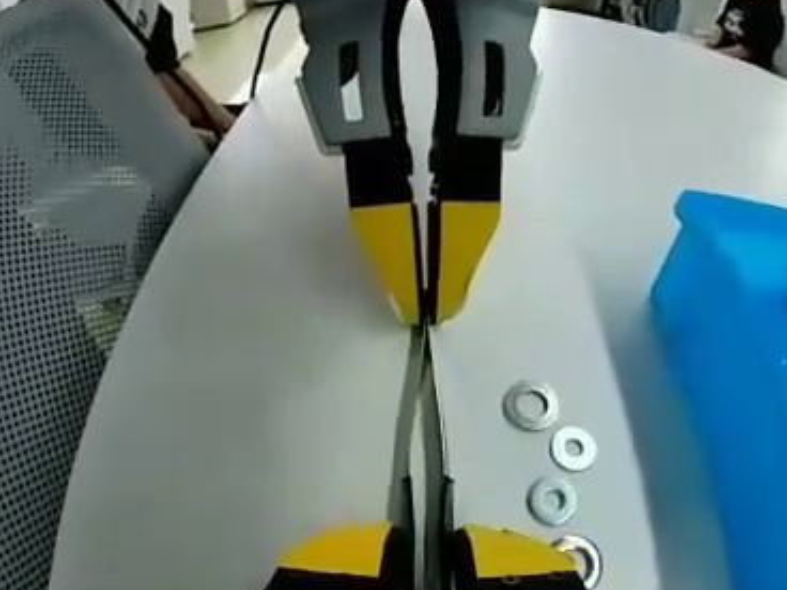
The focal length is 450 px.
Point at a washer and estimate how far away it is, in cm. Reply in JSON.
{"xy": [520, 411], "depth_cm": 15.0}
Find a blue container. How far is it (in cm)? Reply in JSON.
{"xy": [781, 422], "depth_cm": 9.9}
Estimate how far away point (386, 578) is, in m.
0.080
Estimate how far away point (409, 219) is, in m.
0.143
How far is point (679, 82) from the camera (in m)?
0.407
